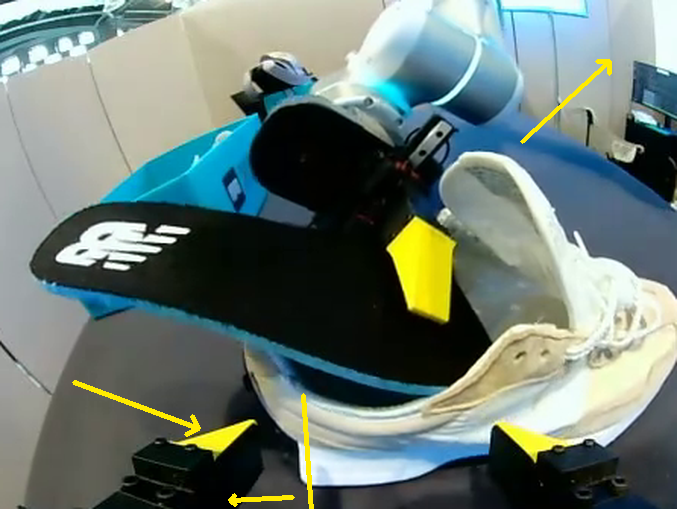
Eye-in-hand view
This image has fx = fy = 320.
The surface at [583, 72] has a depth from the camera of 145.8 centimetres.
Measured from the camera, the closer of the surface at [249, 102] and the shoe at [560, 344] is the shoe at [560, 344].
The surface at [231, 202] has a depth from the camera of 41.5 centimetres.
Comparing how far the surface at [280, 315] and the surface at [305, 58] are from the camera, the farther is the surface at [305, 58].
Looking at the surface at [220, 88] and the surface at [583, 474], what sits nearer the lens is the surface at [583, 474].
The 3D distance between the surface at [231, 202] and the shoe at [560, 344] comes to 40.4 centimetres.
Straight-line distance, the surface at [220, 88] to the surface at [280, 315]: 265.8 centimetres.
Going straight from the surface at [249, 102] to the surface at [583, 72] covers 217.1 centimetres.
